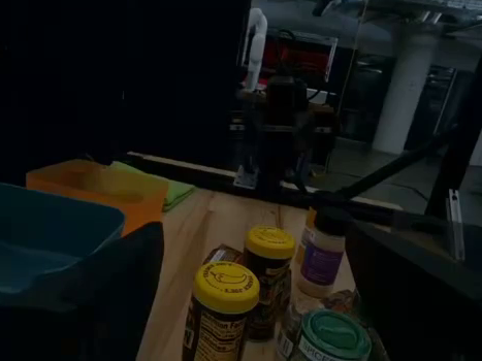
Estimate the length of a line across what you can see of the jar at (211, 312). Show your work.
Real size: about 4.4 cm
Opposite edges: (189, 308), (247, 320)
Size in the image = sqrt((247 - 189)^2 + (320 - 308)^2) = 59 px
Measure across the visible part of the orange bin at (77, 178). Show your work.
Real size: about 20.9 cm
Opposite edges: (27, 178), (161, 211)
Size in the image = sqrt((161 - 27)^2 + (211 - 178)^2) = 138 px
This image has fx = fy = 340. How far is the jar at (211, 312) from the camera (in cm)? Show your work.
Depth = focal length * real size / size in the image = 340 * 4.4 / 59 = 25.4 cm
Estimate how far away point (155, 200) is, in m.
0.571
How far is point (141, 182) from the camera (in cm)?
59.8
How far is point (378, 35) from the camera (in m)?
4.845
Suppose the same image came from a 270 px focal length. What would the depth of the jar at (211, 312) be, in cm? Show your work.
Depth = focal length * real size / size in the image = 270 * 4.4 / 59 = 20.1 cm
